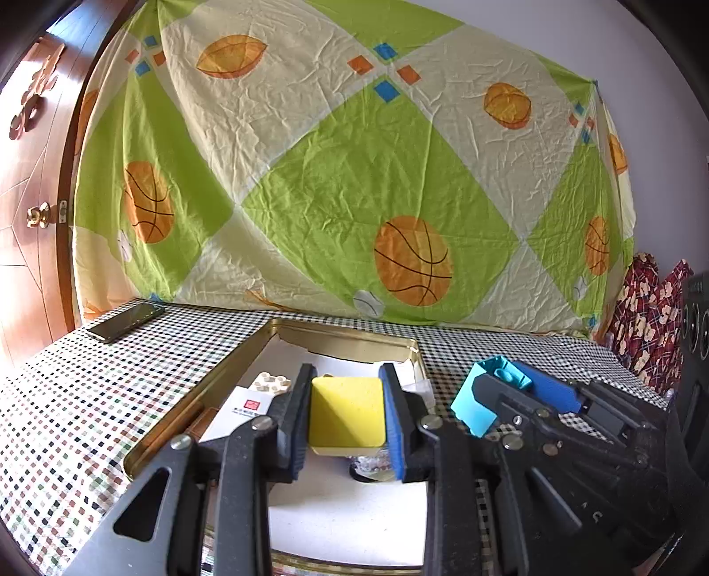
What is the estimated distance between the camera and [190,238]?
1.410ft

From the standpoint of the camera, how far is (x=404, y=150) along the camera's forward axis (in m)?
0.404

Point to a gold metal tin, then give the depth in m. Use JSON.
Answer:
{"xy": [355, 339], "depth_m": 0.354}

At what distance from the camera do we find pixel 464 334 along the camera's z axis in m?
0.514

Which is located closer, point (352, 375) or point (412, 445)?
point (412, 445)

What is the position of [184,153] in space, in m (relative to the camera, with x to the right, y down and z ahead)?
(-0.300, -0.277, 0.378)

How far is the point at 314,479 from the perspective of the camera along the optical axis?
17.3 cm

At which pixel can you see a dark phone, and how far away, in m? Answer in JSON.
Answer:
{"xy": [126, 321], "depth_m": 0.351}

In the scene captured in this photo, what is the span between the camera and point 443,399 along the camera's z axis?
0.301 m

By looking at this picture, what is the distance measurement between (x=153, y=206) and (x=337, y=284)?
0.389 m

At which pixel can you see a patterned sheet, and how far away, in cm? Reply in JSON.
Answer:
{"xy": [355, 177], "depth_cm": 41.2}

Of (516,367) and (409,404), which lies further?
(516,367)

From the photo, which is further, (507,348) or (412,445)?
(507,348)

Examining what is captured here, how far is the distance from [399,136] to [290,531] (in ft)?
1.722

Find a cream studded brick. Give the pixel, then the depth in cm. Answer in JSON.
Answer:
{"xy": [270, 382], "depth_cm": 22.9}

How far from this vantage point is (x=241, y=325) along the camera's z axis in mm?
435

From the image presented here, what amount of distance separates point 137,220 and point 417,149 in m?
0.530

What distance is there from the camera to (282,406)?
0.090 metres

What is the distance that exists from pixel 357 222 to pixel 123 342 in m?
0.426

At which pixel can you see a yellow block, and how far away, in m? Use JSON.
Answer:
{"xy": [347, 418], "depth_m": 0.097}

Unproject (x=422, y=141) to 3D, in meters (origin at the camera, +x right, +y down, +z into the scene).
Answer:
(0.132, -0.283, 0.400)

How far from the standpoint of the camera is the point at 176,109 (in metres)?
0.344
